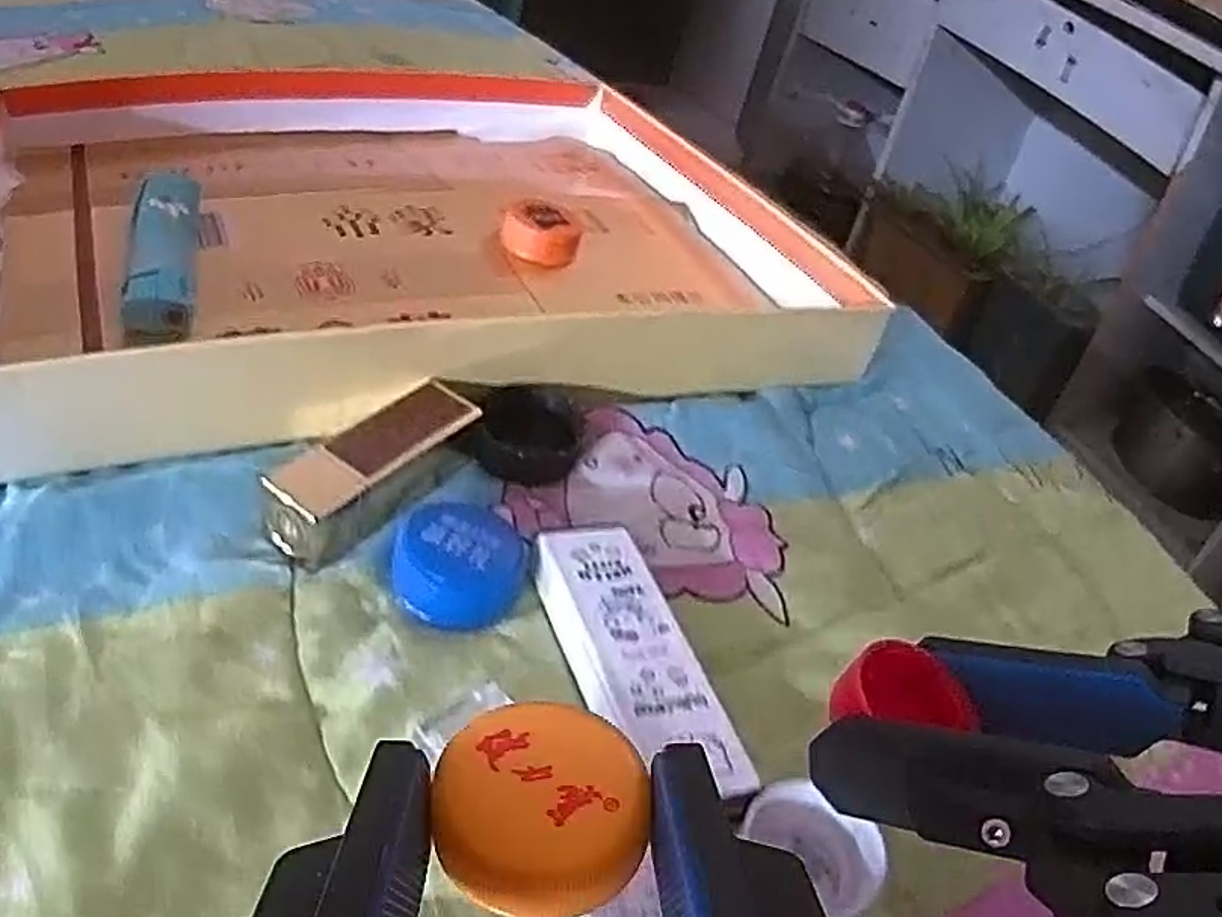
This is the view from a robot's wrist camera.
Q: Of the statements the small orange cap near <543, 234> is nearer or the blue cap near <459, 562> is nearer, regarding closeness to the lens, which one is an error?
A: The small orange cap is nearer.
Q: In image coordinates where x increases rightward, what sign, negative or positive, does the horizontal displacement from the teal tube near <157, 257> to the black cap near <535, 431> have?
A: Positive.
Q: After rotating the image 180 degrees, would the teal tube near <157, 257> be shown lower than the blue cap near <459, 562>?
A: Yes.
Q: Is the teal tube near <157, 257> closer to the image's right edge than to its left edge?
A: No.
